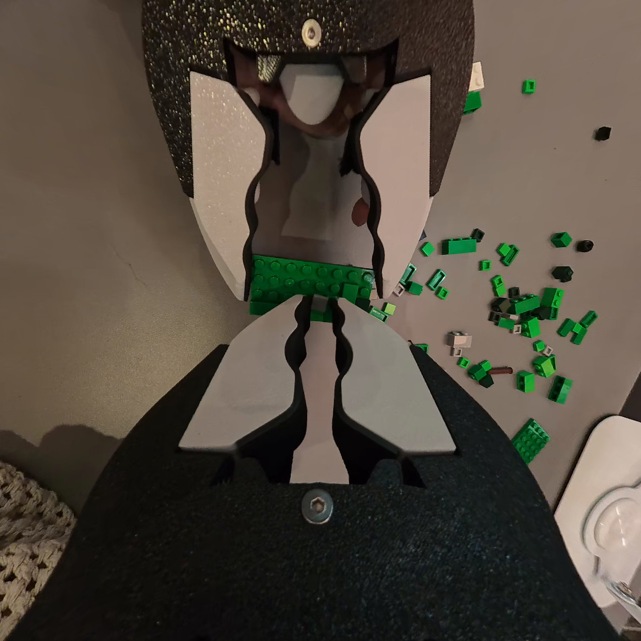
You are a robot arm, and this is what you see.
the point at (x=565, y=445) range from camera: 272 millimetres.
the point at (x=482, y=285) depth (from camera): 222 millimetres.
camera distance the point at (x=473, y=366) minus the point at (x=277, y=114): 103 millimetres.
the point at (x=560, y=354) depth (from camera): 251 millimetres.
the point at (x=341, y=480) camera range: 225 millimetres.
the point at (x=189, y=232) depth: 171 millimetres.
